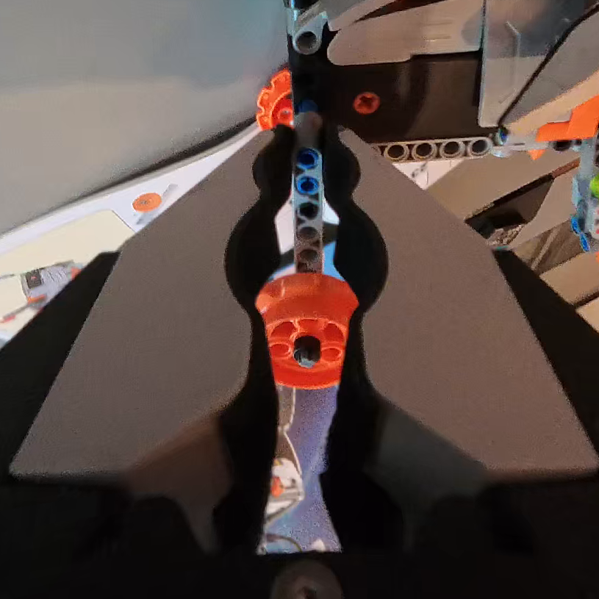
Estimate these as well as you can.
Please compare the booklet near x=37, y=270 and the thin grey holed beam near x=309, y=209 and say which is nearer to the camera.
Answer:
Should be the thin grey holed beam.
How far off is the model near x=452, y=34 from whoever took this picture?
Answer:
About 0.131 m.
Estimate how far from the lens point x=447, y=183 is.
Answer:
Around 0.413 m.
